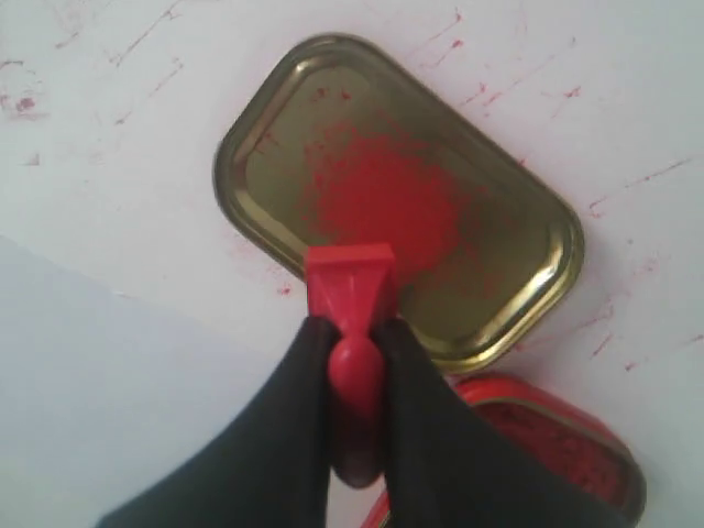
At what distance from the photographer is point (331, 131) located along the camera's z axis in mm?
201

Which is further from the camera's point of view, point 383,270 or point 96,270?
point 96,270

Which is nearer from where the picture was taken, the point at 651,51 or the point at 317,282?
the point at 317,282

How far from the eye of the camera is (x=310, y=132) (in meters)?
0.20

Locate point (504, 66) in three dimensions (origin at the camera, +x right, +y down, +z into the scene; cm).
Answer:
(5.5, -6.2, 19.5)

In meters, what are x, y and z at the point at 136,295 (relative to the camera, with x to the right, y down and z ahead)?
(-0.089, 0.023, 0.226)

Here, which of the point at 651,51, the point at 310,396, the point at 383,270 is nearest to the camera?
the point at 310,396

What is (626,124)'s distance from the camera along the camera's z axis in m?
0.20

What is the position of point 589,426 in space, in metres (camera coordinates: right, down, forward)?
(0.090, 0.071, 0.208)

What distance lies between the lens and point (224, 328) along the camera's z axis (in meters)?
0.23

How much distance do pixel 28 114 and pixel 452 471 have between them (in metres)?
0.22

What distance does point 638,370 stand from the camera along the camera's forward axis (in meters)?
0.21

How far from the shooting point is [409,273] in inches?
8.26

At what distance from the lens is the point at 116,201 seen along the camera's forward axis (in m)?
0.22

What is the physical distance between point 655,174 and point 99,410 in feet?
0.80

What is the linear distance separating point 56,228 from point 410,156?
0.482 ft

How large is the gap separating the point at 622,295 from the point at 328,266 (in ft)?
0.46

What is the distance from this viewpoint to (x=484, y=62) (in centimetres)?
19.5

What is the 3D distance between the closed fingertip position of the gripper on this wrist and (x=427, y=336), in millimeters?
99

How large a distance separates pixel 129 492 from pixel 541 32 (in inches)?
10.03

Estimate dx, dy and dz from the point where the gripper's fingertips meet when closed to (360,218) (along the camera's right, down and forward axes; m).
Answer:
(0.004, -0.040, 0.087)

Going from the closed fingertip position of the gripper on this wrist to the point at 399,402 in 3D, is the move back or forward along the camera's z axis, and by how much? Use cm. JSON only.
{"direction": "back", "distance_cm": 3.5}

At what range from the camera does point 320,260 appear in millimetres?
118

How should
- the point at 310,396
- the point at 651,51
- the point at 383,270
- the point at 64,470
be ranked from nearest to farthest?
the point at 310,396 → the point at 383,270 → the point at 651,51 → the point at 64,470

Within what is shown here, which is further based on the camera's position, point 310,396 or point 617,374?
point 617,374

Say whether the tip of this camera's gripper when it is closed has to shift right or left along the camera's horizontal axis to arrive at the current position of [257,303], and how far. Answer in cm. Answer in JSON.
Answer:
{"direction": "left", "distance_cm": 3.7}

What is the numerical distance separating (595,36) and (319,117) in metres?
0.10
